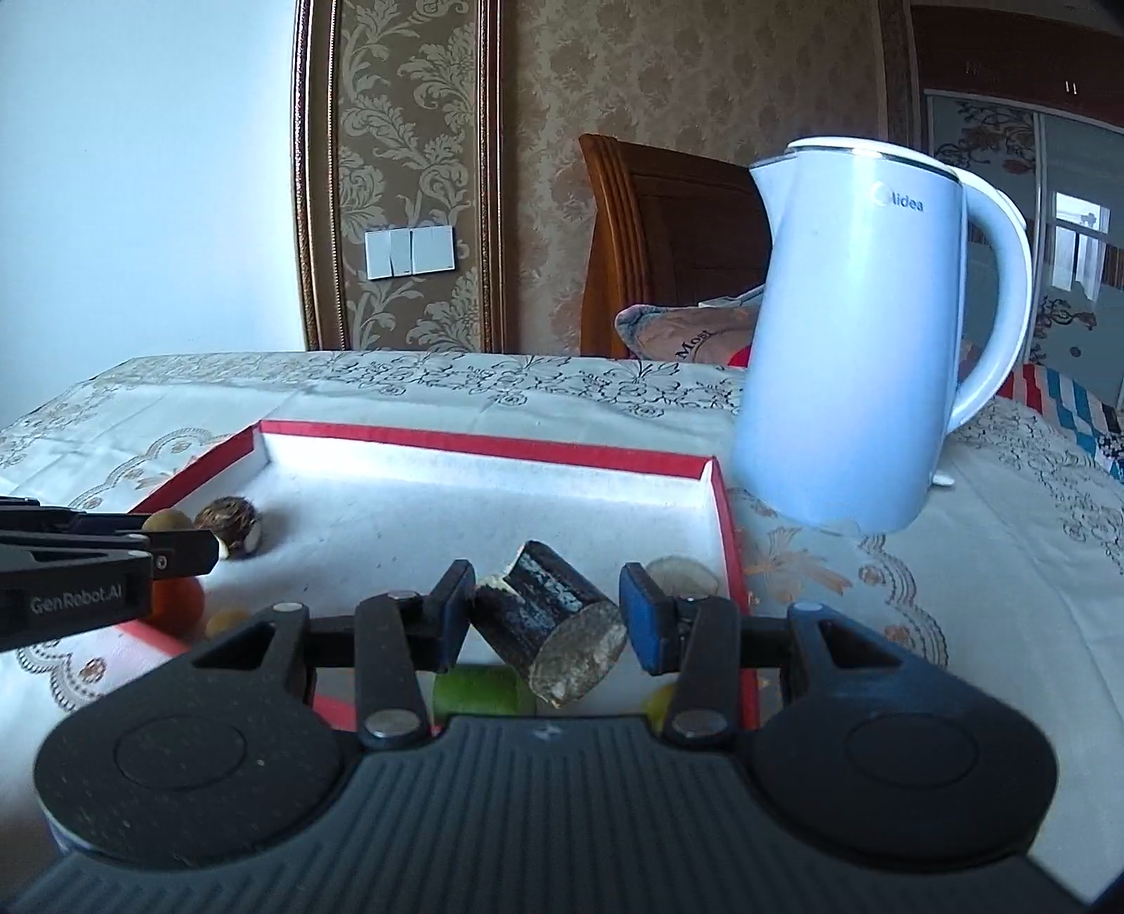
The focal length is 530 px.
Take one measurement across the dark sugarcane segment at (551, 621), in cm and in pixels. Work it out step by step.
Real size ≈ 2.9 cm
Edge pixels: (506, 663), (591, 584)
Size in the image = √((591 − 506)² + (663 − 584)²) = 116 px
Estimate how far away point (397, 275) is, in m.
0.920
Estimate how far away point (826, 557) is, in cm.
25.8
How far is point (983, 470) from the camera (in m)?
0.335
